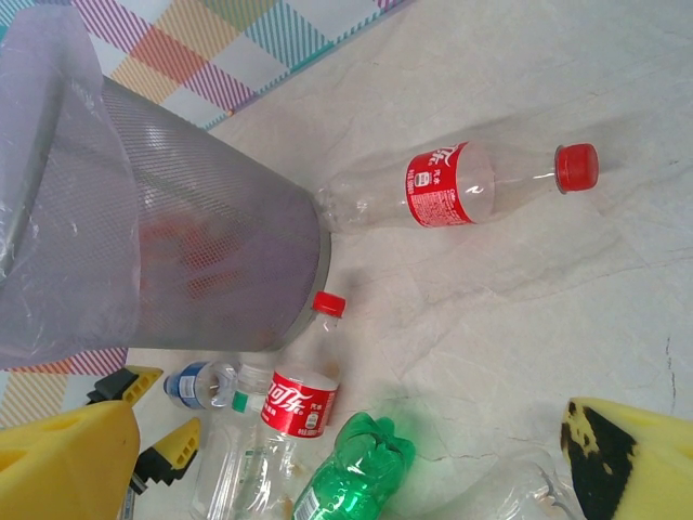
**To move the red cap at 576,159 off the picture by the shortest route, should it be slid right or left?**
Right

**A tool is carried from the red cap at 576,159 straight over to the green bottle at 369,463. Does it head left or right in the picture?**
Left

